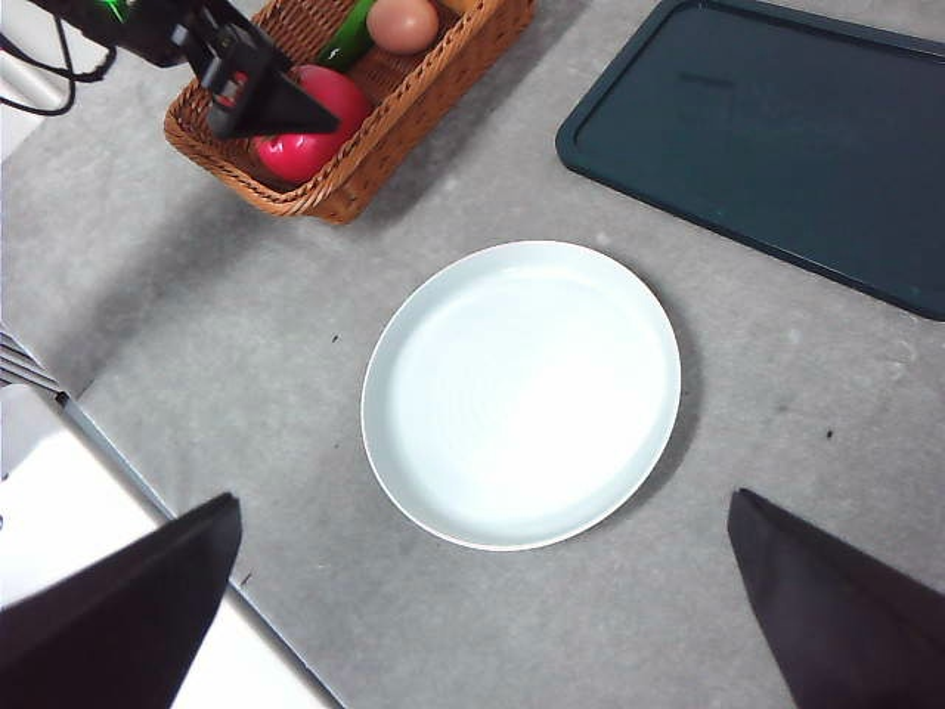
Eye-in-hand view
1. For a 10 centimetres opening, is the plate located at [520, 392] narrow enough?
No
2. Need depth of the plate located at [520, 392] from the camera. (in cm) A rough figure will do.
Approximately 38 centimetres
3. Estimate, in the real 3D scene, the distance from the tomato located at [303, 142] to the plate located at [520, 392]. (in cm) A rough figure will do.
Approximately 23 centimetres
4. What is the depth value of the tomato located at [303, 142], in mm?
Approximately 452 millimetres
